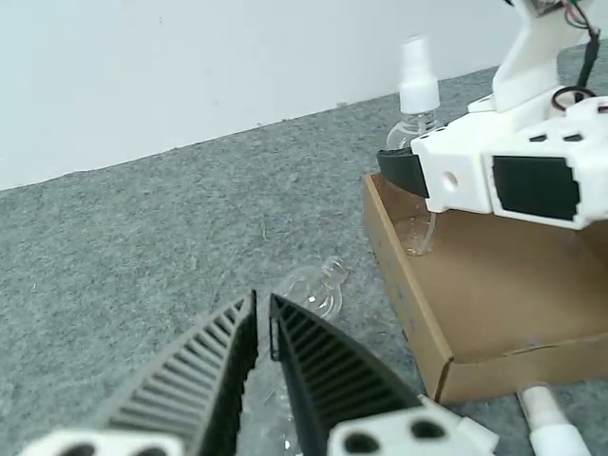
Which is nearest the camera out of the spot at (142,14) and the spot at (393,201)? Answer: spot at (393,201)
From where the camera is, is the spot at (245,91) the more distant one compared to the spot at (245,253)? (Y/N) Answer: Y
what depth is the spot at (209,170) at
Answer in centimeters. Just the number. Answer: 47.4
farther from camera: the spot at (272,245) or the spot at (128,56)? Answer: spot at (128,56)
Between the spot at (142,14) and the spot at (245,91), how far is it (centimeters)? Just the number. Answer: 14.3
